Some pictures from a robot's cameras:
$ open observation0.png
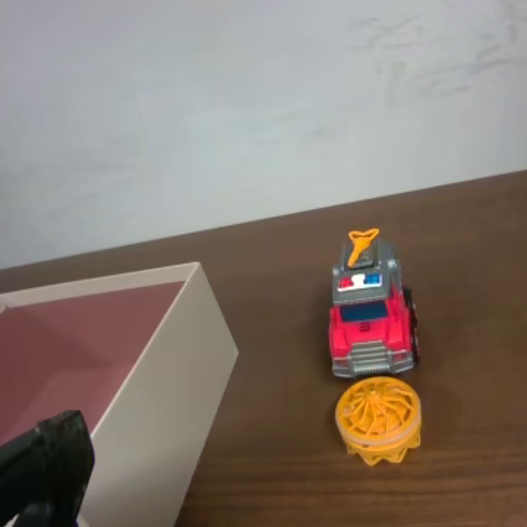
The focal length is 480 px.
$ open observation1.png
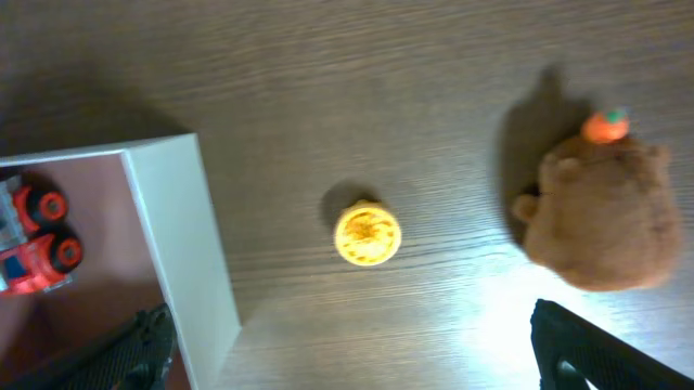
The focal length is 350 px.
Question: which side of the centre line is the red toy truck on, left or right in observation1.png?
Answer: left

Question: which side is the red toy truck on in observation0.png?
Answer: right

